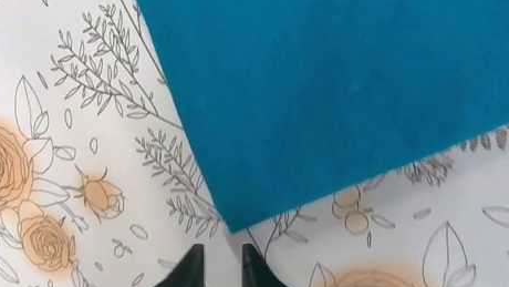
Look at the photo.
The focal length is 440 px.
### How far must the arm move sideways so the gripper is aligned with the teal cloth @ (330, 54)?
right by 0.034 metres

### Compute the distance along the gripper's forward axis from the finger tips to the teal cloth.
0.043 metres

